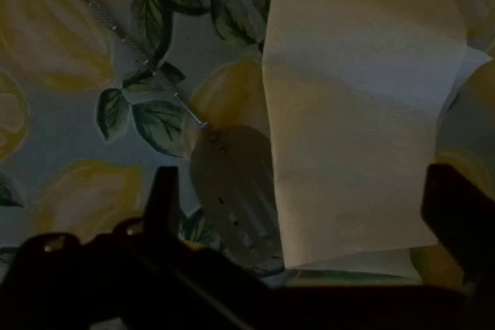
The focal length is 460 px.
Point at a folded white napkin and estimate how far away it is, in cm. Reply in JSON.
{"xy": [358, 134], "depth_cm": 30.8}
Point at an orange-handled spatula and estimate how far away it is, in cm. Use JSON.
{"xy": [227, 171], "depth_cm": 31.0}
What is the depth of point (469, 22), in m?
0.313
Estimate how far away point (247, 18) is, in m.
0.288
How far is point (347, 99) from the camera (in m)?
0.304
